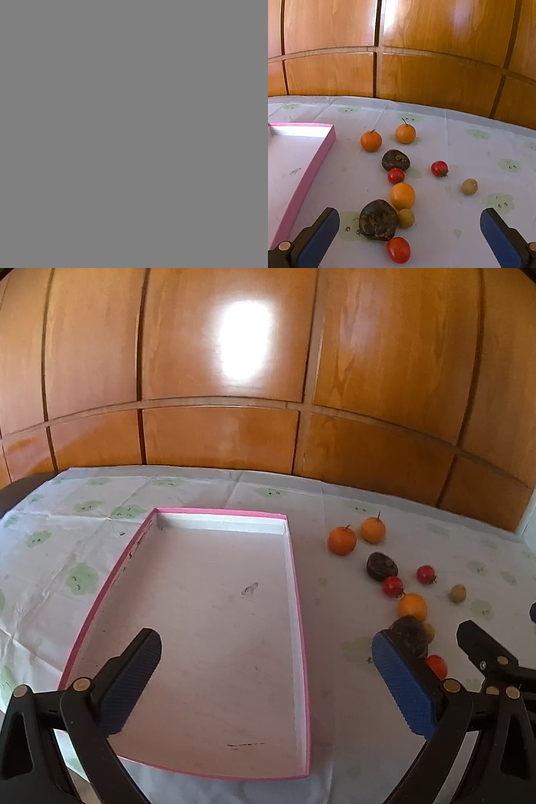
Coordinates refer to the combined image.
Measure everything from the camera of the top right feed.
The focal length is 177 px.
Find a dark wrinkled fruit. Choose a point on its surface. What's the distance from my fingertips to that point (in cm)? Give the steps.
Where the fingertips would meet: pixel (411, 205), depth ≈ 12.9 cm
Dark wrinkled fruit: pixel (396, 160), depth ≈ 28.6 cm
Ahead = object depth - fingertip depth = 28.6 - 12.9 = 15.7 cm
Right of the fingertips ≈ -2.3 cm
Down from the fingertips ≈ -3.2 cm
Total distance = sqrt(ahead^2 + right^2 + down^2) = sqrt(15.7^2 + (-2.3)^2 + (-3.2)^2) = 16.2 cm
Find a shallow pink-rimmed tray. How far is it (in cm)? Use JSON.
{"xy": [318, 158], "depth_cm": 26.8}
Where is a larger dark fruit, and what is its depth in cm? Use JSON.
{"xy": [379, 223], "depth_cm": 19.2}
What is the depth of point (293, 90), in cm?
53.8
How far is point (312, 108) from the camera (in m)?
0.441
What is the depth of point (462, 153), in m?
0.353
